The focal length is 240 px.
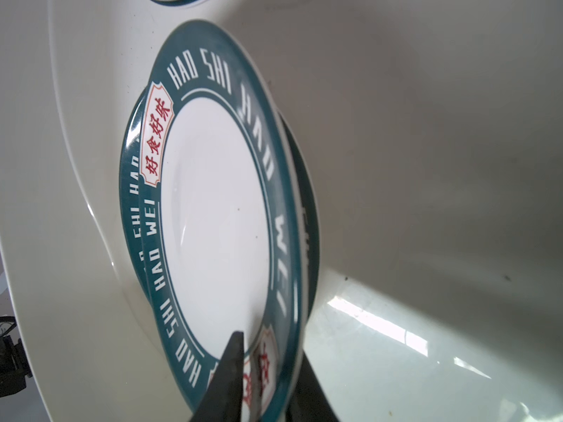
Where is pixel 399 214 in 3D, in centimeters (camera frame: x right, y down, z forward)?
(4.7, 0.1, 10.0)

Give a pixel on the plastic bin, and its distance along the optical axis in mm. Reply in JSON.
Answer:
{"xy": [35, 183], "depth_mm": 161}

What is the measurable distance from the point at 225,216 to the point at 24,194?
159mm

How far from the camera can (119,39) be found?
0.548 ft

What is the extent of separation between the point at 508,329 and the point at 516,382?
0.018m

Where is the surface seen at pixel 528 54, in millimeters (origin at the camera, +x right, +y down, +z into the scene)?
(70, -42, 73)

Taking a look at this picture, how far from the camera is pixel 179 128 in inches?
5.45

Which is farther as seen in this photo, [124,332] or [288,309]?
[124,332]

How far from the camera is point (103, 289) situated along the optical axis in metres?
0.211

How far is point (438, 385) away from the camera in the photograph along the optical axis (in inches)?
4.13

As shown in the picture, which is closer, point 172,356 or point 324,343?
point 324,343

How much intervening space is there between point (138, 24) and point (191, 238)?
0.491 feet

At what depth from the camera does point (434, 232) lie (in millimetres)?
95

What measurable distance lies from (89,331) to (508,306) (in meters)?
0.276

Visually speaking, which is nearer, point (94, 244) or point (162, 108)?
point (162, 108)

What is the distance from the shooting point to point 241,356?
0.079m

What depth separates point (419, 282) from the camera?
4.00 inches

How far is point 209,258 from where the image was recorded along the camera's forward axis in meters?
0.148
